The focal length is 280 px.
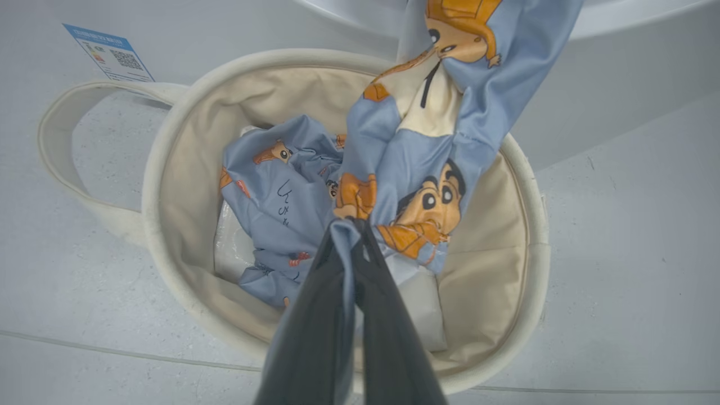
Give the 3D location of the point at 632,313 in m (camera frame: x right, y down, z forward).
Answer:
(0.534, 0.229, 0.512)

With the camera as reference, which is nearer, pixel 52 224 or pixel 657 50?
pixel 657 50

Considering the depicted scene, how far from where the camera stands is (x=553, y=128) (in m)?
0.287

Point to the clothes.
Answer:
(415, 157)

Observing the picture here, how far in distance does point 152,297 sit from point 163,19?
12.94 inches

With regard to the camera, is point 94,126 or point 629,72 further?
point 94,126

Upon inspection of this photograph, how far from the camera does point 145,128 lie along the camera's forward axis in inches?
15.75

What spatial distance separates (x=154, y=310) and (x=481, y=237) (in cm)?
40.8

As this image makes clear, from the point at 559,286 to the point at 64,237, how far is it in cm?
78.0

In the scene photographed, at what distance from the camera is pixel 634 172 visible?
2.049 feet

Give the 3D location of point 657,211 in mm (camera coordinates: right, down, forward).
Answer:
(694, 36, 609)

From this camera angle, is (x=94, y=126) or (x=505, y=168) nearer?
(x=505, y=168)

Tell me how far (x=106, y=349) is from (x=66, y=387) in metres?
0.059

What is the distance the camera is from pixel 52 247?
1.143 ft

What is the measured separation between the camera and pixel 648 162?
64.7cm

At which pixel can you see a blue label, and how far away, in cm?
(109,52), 27.5 cm

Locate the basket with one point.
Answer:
(163,145)

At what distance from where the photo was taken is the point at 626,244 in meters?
0.558

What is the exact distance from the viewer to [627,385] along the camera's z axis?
0.463 m

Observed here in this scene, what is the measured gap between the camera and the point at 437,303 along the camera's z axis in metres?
0.284
